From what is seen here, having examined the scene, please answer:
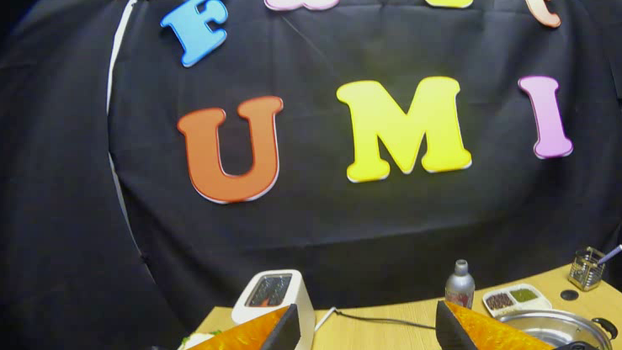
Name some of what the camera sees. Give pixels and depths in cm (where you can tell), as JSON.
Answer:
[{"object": "wire utensil holder", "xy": [587, 270]}, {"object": "metal bottle", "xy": [458, 283], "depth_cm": 41.0}, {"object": "pot", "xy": [576, 324]}, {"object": "white toaster", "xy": [273, 295], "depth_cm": 48.2}]

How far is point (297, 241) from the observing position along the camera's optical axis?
2.208 feet

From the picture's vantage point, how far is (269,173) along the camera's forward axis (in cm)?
67.0

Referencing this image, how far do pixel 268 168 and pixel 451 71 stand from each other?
1.824 feet

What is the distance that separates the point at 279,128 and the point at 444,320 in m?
0.61

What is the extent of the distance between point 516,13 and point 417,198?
0.79 metres

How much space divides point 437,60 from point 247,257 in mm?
794

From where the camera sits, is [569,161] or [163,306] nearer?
[569,161]

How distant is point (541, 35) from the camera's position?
20.30 inches

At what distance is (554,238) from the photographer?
56.1cm

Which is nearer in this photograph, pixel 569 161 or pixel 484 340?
pixel 484 340

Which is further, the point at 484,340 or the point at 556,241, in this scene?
the point at 556,241

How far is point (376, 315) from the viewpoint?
550 millimetres

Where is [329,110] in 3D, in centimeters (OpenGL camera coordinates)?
(4.0, 17.9, -64.2)

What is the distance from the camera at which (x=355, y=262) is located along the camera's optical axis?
65.7cm

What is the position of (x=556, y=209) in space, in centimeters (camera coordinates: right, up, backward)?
(72.8, -10.4, -55.2)

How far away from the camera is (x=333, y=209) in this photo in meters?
0.65

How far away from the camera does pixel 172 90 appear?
69.0cm
